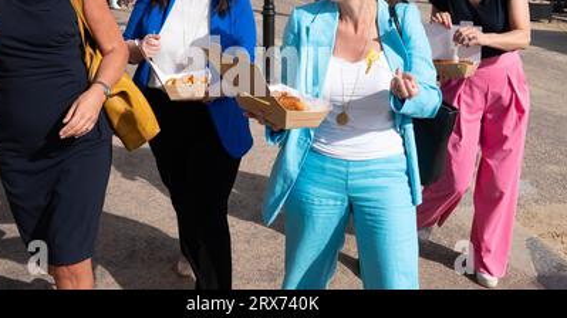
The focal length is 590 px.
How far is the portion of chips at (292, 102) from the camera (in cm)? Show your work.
Opposite edges: (273, 94), (307, 109)
True size ≈ 13.9 cm
Size in pixels = √((307 − 273)² + (109 − 94)²) = 37 px
Depth = focal length × true size ÷ size in pixels = 590 × 13.9 ÷ 37 = 221.6 cm
